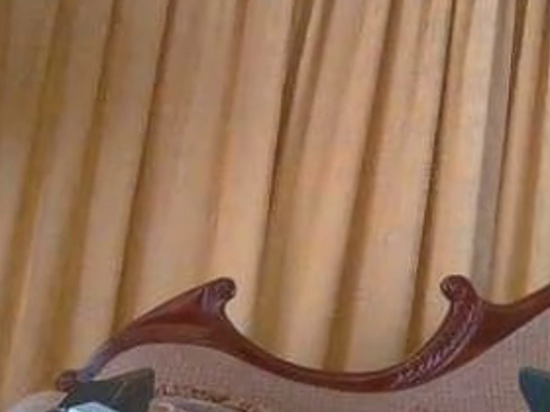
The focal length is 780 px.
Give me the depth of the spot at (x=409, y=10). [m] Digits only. 2.4
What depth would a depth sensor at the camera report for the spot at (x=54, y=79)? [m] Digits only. 2.4
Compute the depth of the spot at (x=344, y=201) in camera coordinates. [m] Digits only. 2.4
